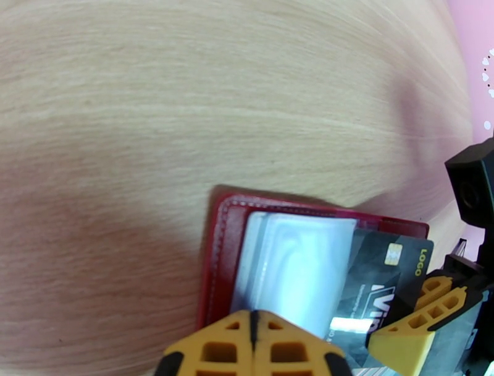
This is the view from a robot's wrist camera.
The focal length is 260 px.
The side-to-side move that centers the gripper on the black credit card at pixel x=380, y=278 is 2.6 inches right.
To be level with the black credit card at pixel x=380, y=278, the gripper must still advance 0.9 inches.
